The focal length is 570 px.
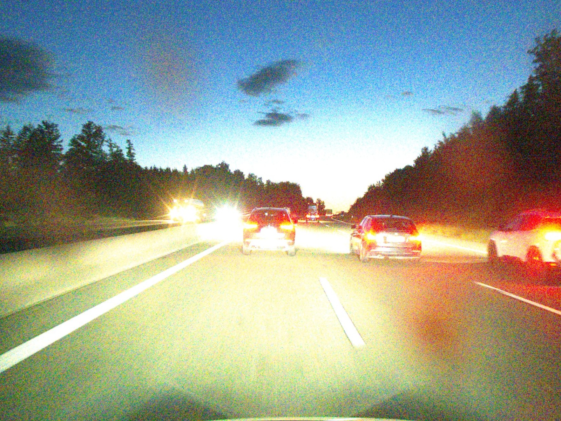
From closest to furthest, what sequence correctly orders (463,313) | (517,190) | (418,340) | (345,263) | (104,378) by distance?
(104,378)
(418,340)
(463,313)
(345,263)
(517,190)

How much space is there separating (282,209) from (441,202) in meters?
49.7

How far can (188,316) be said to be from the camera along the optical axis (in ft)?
26.8

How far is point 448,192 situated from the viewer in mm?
66961

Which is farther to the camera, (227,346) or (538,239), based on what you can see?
(538,239)

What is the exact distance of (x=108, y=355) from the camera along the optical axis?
19.6 ft

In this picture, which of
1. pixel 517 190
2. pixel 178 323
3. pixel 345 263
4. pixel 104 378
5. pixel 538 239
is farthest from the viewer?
pixel 517 190

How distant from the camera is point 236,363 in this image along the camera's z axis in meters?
5.82

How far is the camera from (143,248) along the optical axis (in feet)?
54.1

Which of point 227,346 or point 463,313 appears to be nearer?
point 227,346

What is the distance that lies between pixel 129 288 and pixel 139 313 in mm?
2461

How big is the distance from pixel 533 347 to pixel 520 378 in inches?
54.5

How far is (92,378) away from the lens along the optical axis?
16.9ft

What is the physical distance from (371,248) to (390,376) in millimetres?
10610

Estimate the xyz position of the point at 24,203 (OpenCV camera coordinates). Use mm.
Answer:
(-30427, -802, 67599)

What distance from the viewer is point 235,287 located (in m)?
11.3

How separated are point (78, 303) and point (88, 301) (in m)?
0.30

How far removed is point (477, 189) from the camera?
183ft

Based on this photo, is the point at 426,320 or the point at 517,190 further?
the point at 517,190

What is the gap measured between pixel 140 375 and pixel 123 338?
1.62m

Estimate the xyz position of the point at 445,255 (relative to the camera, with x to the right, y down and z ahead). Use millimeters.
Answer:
(5850, 1533, 20059)

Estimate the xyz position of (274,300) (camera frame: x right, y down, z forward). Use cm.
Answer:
(-10, 148, 981)

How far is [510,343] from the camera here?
674cm
